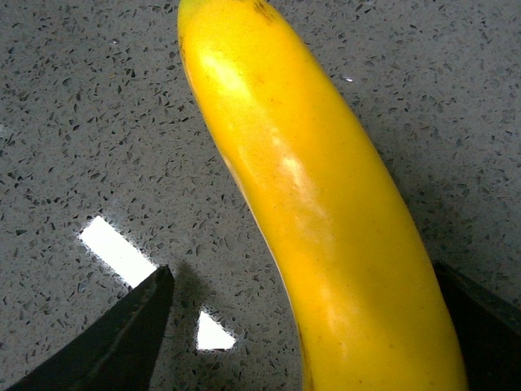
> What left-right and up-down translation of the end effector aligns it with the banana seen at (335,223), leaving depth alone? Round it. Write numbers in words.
right: one centimetre and up: three centimetres
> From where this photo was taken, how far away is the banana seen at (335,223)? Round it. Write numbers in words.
seven centimetres
